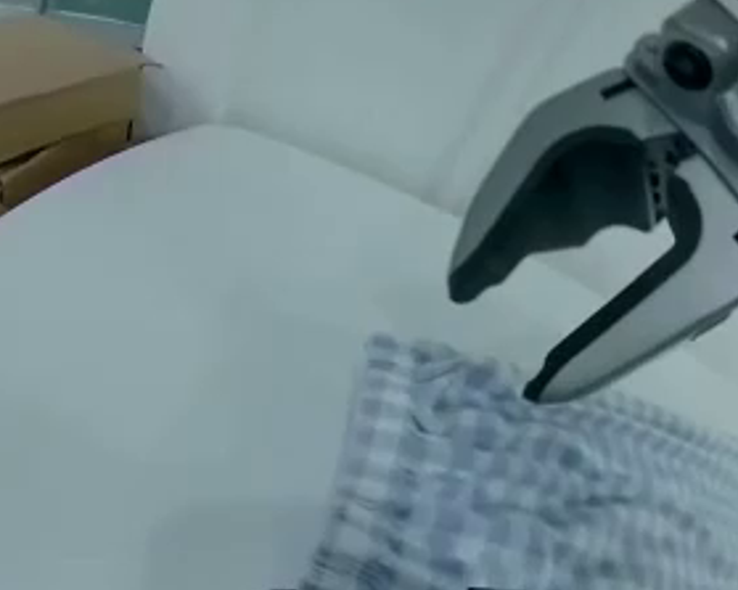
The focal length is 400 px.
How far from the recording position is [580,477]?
189mm

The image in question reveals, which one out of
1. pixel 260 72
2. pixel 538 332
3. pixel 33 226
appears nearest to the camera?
pixel 33 226

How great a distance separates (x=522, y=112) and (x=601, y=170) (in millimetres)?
328

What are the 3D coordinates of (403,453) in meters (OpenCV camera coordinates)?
(0.015, 0.069, 0.165)

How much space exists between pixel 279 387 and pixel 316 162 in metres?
0.31

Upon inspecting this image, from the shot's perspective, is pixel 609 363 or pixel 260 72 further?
pixel 260 72

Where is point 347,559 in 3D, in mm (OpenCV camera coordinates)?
(-8, 91, 119)

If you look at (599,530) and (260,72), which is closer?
(599,530)

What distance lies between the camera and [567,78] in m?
0.40

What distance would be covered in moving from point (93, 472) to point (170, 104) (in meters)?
0.40

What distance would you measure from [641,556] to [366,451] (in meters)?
0.17

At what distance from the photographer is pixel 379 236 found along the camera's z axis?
0.34m

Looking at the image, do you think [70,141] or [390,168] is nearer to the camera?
[70,141]

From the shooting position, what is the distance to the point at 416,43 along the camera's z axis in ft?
1.27

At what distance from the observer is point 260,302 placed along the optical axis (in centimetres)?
21.4

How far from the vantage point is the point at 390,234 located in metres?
0.35

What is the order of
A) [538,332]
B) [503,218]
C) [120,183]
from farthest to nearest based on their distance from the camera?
[538,332], [120,183], [503,218]

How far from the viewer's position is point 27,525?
0.294 feet

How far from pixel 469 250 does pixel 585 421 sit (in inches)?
6.24

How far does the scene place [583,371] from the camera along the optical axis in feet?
0.41

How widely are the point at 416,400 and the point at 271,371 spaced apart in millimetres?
73

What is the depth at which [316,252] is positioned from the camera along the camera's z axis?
277 mm

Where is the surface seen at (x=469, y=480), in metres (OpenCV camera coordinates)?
(0.046, 0.083, 0.164)
